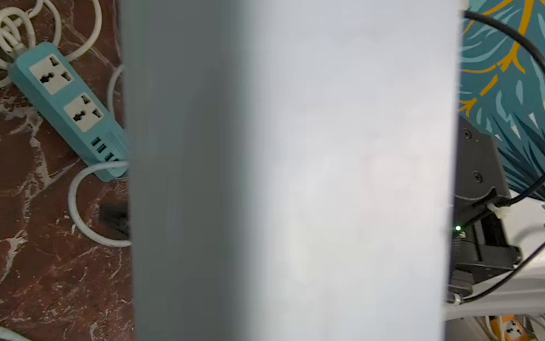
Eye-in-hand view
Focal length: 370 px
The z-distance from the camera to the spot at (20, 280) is 37 centimeters.
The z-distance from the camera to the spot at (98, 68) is 49 centimeters.
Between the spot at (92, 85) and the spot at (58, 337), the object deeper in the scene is the spot at (92, 85).
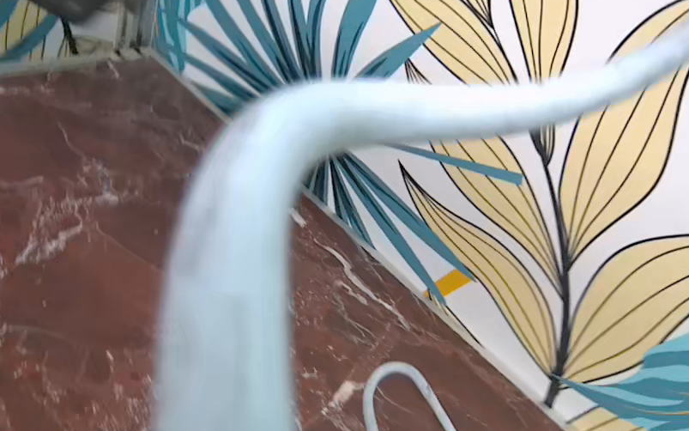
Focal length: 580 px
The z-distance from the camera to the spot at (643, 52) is 47 centimeters.
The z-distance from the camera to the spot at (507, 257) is 58 centimeters.
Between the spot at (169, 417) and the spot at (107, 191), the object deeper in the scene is the spot at (107, 191).
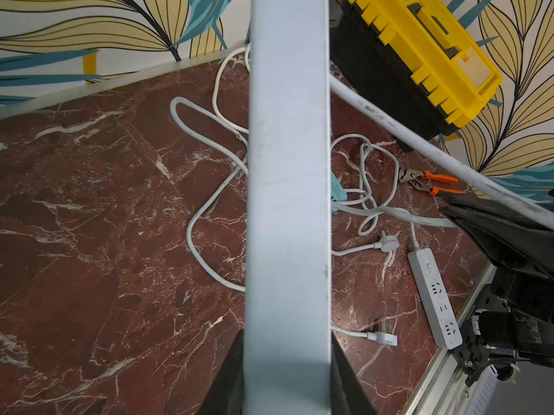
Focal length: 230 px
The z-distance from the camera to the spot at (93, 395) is 29 centimeters.
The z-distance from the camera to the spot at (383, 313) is 43 centimeters.
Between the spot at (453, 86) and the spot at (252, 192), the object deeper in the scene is the spot at (453, 86).
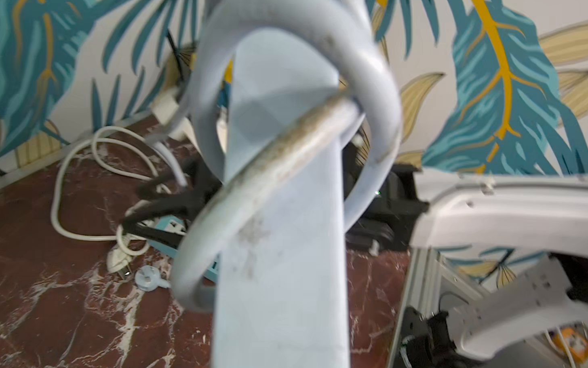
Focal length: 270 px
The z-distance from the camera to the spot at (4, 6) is 34 centimeters.
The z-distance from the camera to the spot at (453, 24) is 53 centimeters.
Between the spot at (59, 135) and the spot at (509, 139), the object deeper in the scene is the spot at (509, 139).
